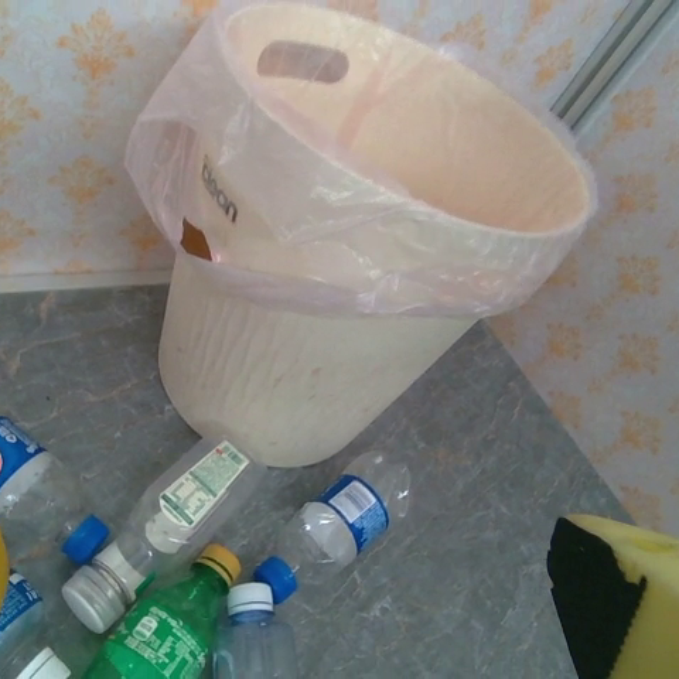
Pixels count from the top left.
keeping the gripper still, which horizontal direction in the frame should the blue Pepsi label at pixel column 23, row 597 go to line up with it?
Answer: right
State whether the green bottle appears to the right or left of the fingertips in the image.
Answer: left
Would a 25 centimetres advance along the gripper axis leave the fingertips short of the level of the blue Pepsi label? (Y/N)
Answer: N
